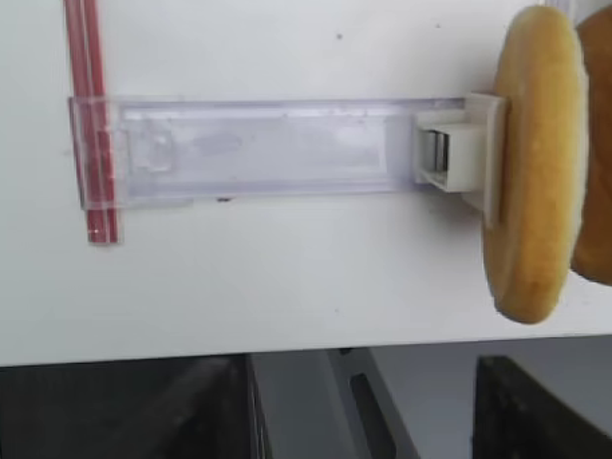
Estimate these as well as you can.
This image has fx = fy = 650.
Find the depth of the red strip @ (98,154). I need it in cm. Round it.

Close to 23 centimetres.

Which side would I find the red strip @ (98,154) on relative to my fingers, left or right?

Should be left.

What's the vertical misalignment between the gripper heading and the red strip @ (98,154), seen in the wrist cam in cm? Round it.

Jog 2 centimetres up.

